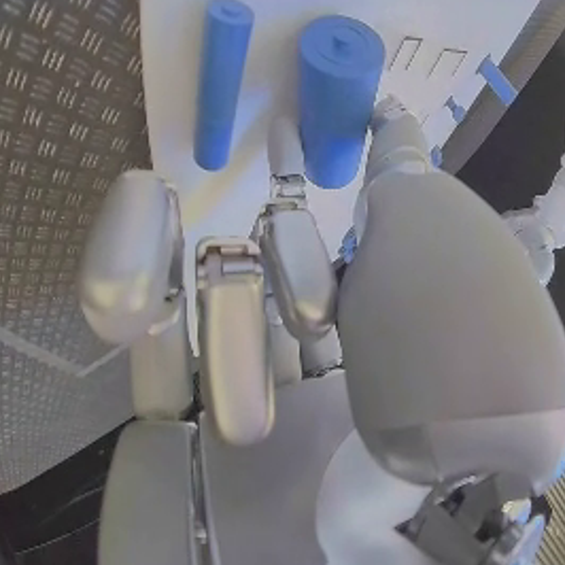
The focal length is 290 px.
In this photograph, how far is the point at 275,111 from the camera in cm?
12.0

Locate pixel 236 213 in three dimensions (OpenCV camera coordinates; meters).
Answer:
(-0.027, -0.031, 0.166)

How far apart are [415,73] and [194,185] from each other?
132 mm

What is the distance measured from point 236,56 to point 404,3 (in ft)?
0.32

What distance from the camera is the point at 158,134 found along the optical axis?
0.10 metres

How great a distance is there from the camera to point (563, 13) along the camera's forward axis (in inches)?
9.55

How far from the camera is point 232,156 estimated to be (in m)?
0.13

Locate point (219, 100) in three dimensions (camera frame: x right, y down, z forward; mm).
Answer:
(-21, -44, 82)

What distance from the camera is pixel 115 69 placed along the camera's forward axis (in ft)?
0.24

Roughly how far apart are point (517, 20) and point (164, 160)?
0.34 m

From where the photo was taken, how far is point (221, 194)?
14.6 centimetres

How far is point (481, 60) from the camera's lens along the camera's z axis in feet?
0.65

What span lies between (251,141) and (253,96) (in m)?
0.02

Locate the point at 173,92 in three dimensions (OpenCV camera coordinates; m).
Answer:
(-0.040, -0.049, 0.087)

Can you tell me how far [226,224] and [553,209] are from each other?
364mm

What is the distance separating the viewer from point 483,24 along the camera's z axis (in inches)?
5.82

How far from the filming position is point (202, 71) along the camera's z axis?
7.5cm

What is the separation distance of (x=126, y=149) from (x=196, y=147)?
30 mm
